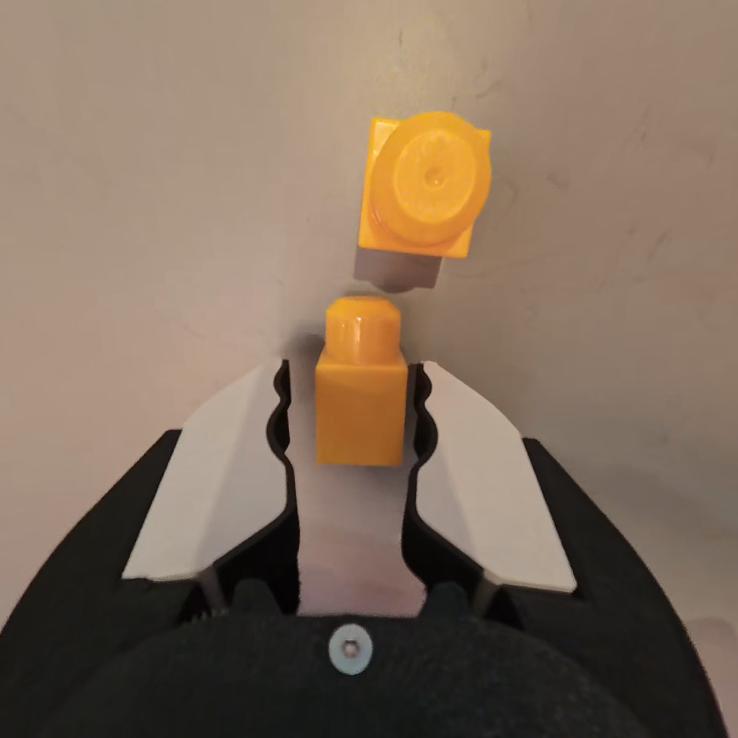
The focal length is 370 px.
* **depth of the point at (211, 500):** 7 centimeters
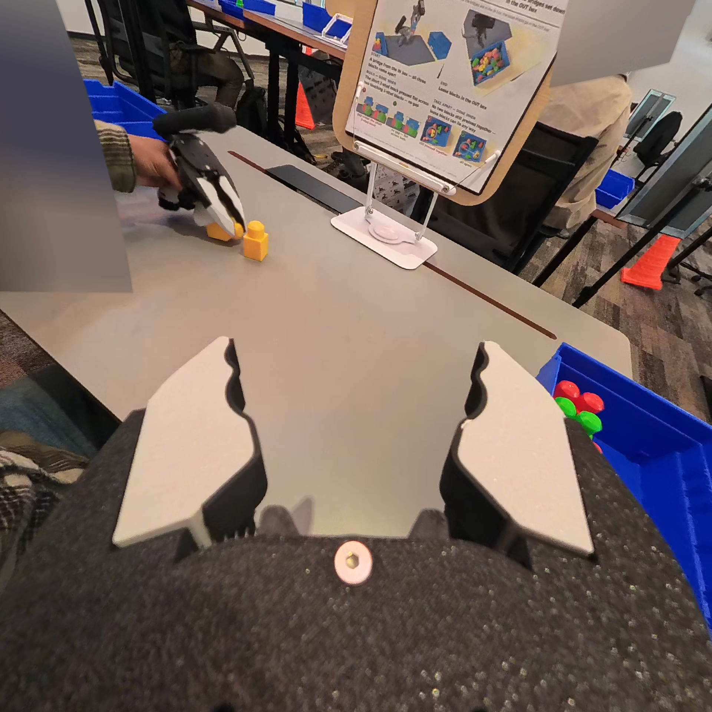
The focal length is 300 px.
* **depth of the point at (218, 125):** 43 centimeters
